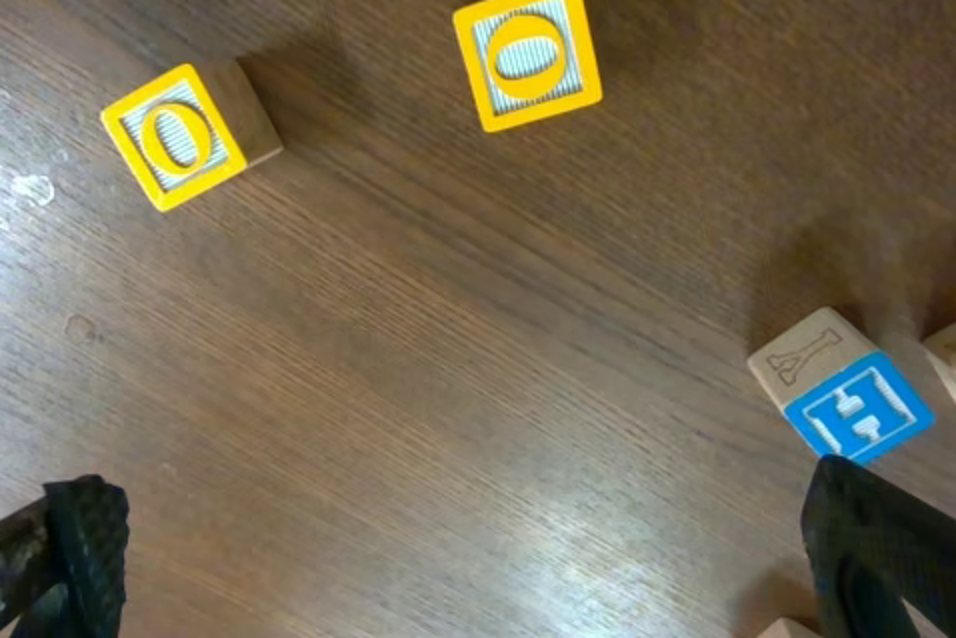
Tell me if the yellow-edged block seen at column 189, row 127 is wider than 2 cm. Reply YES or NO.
YES
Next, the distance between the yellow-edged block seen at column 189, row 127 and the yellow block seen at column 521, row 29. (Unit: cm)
9
